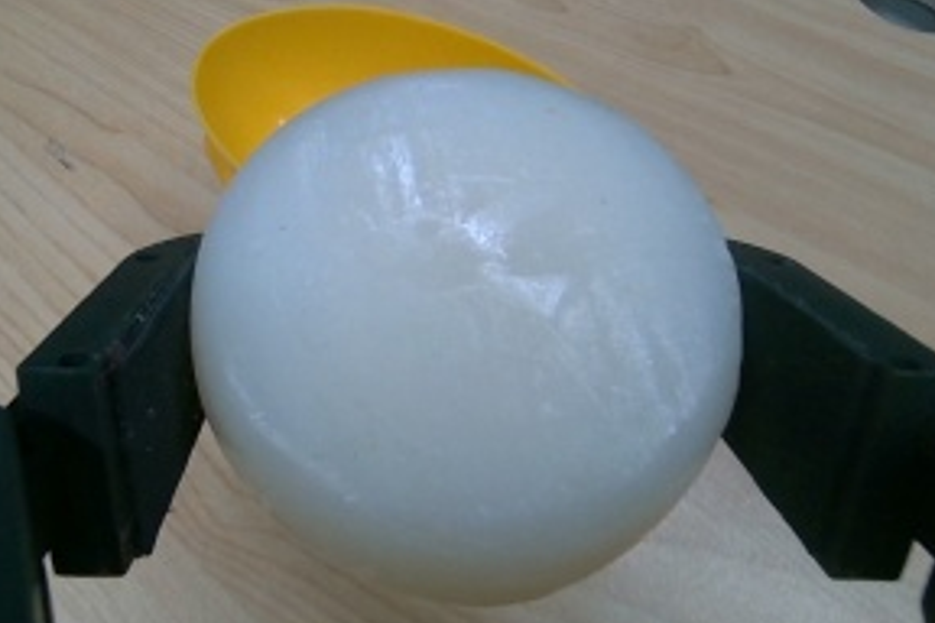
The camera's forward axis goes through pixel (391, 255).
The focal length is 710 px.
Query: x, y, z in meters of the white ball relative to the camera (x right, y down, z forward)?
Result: (0.008, 0.005, 0.073)
